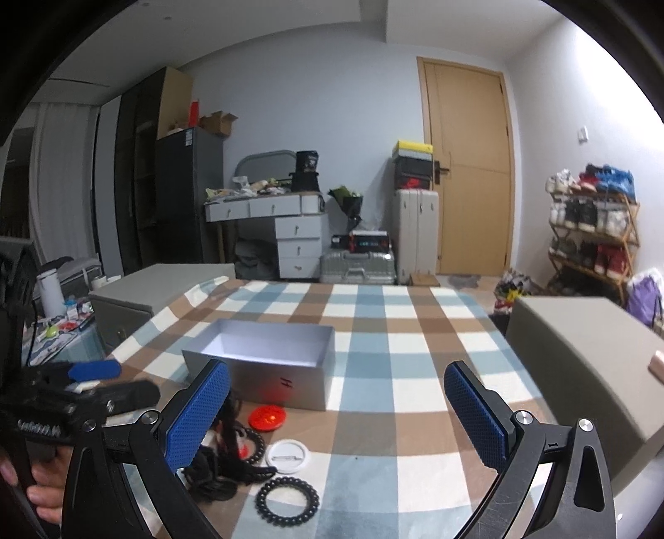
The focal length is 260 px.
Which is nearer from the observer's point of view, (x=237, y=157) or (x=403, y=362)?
(x=403, y=362)

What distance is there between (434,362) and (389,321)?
14.8cm

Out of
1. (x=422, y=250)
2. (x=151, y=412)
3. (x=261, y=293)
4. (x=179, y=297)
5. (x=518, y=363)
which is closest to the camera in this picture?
(x=151, y=412)

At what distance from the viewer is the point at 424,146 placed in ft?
5.08

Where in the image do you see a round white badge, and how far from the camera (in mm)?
(287, 455), 205 mm

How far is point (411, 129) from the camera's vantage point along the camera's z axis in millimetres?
1847

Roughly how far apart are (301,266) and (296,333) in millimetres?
1573

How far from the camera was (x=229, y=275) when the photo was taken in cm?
73.6

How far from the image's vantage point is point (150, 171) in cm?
177.4

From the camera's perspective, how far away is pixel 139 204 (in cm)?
187.2

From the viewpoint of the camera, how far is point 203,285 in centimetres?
61.0

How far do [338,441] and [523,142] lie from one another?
8.817ft

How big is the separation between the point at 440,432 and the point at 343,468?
10.9 cm

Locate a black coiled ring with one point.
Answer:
(287,500)

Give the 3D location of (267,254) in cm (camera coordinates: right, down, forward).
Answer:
(-59.5, -27.7, 206.7)

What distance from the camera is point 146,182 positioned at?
181.0 cm

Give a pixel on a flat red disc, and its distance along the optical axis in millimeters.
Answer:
[268,417], 248 millimeters

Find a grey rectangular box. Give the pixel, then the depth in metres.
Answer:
(286, 373), 0.254 metres

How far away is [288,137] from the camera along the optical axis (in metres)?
1.98

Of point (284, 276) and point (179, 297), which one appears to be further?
point (284, 276)

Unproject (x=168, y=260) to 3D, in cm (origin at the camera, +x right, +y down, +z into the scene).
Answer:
(-156.7, -25.7, 197.3)
